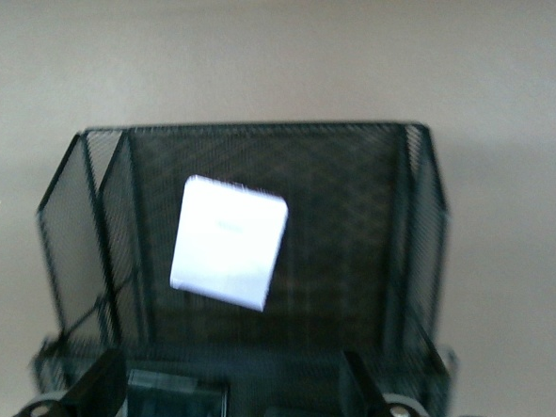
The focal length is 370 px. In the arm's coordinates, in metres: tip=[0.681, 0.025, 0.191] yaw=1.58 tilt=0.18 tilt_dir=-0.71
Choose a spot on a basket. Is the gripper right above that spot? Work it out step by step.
Basket: at (408, 236)
Where the gripper would land: (260, 275)
Gap right in the picture ≈ 0.109 m
Gap up in the picture ≈ 0.023 m
Picture right, in the arm's axes = (cos(yaw), sin(yaw)) = (cos(1.58), sin(1.58)) = (-0.009, 1.000)
Picture up, in the arm's axes = (-sin(yaw), cos(yaw)) = (-1.000, -0.009)
Move = gap right × picture right + gap up × picture up = 0.109 × (-0.009, 1.000) + 0.023 × (-1.000, -0.009) = (-0.024, 0.109) m
Target = tip + move = (0.681, 0.025) + (-0.024, 0.109) = (0.657, 0.134) m
Length of the move = √((-0.024)² + 0.109²) = 0.112 m
Lined up (within 0.02 m)? 0.112 ≥ 0.02, so no
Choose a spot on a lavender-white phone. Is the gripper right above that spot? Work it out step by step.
Lavender-white phone: at (228, 243)
Where the gripper would land: (260, 275)
Gap right in the picture ≈ -0.023 m
Gap up in the picture ≈ 0.024 m
Picture right, in the arm's axes = (cos(yaw), sin(yaw)) = (cos(1.58), sin(1.58)) = (-0.009, 1.000)
Picture up, in the arm's axes = (-sin(yaw), cos(yaw)) = (-1.000, -0.009)
Move = gap right × picture right + gap up × picture up = -0.023 × (-0.009, 1.000) + 0.024 × (-1.000, -0.009) = (-0.024, -0.023) m
Target = tip + move = (0.681, 0.025) + (-0.024, -0.023) = (0.657, 0.002) m
Length of the move = √((-0.024)² + (-0.023)²) = 0.033 m
Lined up (within 0.02 m)? 0.033 ≥ 0.02, so no
